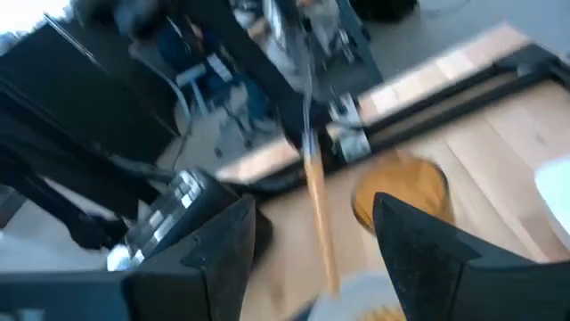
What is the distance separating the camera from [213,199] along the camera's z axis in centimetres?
44.9

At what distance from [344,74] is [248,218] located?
2145 millimetres

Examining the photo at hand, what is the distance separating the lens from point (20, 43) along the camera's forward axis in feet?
8.725

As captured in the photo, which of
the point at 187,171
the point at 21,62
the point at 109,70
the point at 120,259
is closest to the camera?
the point at 120,259

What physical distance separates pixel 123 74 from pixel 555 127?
145.55 inches

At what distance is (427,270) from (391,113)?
53.9cm

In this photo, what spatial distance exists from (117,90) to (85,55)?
0.435 meters

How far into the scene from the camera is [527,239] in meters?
0.324

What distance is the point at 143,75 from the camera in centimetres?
336.8

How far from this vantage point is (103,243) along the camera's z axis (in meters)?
0.708

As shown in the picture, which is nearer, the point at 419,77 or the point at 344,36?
the point at 419,77

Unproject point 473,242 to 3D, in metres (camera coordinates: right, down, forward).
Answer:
(0.043, 0.019, 0.066)

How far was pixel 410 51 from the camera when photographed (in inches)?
84.05

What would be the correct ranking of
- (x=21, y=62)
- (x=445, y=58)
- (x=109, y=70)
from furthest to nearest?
(x=109, y=70) → (x=21, y=62) → (x=445, y=58)

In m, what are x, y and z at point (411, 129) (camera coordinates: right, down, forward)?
(0.229, -0.055, 0.515)

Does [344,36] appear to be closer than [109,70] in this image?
Yes

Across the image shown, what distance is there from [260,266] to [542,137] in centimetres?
47.2

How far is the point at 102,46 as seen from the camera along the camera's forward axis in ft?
10.134

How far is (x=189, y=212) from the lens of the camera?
0.434 meters

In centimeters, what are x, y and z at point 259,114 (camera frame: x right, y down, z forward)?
(-21.6, -40.7, 256.7)

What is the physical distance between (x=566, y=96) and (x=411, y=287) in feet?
1.634

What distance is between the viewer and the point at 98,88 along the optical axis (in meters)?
3.074

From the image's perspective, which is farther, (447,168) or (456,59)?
(456,59)
